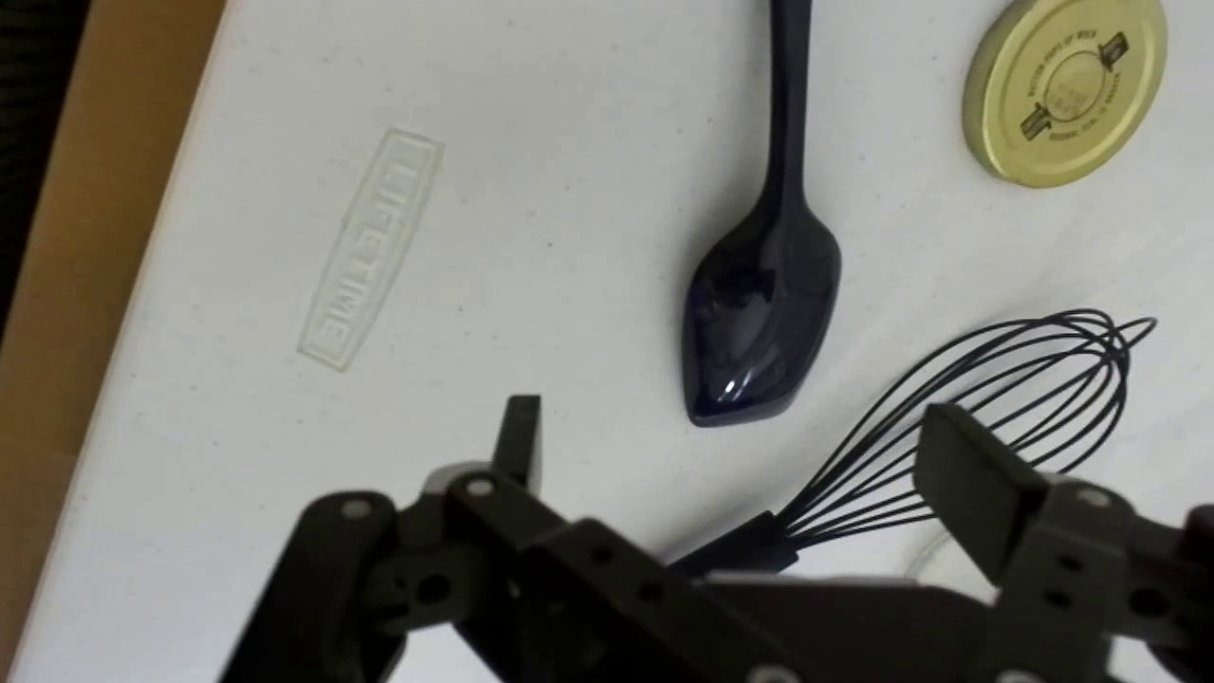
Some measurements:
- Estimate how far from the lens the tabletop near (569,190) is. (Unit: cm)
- Somewhere near 21.1 centimeters.
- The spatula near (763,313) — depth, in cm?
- It's about 22.5 centimeters away.
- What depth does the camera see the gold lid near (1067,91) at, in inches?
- The camera is 8.9 inches from the gold lid near (1067,91).
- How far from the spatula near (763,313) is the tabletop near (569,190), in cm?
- Looks like 7.3 centimeters.
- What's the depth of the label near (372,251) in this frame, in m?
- The camera is 0.205 meters from the label near (372,251).
